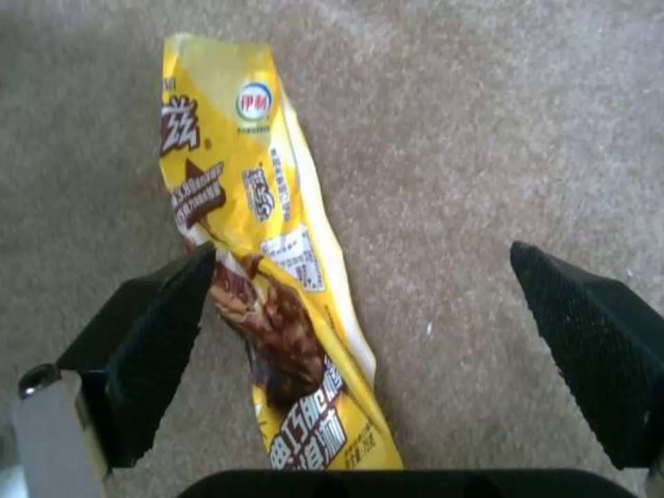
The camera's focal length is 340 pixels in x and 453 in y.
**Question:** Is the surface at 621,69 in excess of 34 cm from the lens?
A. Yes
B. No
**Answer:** B

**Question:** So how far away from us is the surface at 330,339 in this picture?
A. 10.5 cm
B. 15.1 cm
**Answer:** B

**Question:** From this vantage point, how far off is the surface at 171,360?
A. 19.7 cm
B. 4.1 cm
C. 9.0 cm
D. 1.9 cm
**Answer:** C

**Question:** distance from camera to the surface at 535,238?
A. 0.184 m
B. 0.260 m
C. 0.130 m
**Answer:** A

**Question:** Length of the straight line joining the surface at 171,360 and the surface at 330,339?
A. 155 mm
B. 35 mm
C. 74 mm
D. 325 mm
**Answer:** C

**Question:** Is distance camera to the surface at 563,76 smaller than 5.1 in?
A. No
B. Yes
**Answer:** A

